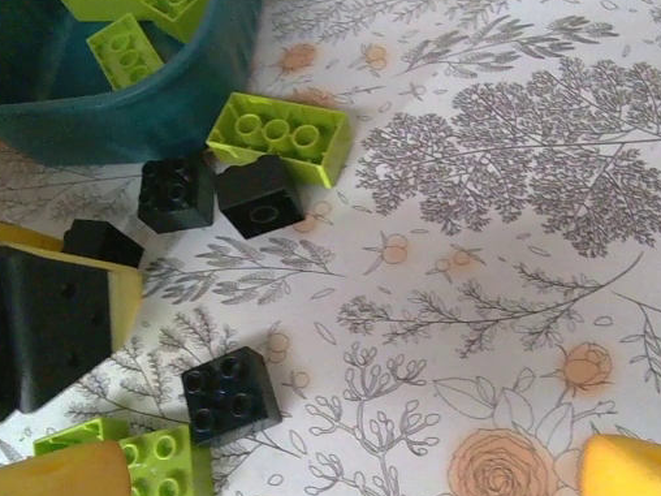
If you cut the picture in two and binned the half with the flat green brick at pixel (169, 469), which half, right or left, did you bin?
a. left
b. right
a
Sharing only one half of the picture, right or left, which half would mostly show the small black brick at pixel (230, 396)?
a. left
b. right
a
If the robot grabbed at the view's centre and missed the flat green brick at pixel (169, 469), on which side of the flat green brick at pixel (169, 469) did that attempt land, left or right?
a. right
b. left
a
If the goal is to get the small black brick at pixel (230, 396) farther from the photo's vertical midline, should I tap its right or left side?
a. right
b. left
a
